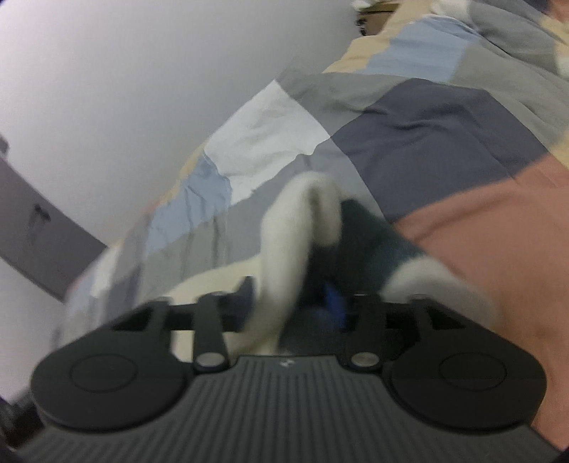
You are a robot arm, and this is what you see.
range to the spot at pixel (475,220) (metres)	0.145
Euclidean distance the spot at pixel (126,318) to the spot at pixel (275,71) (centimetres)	101.5
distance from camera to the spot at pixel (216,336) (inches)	2.6
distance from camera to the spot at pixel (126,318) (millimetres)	72
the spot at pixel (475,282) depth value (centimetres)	12.6
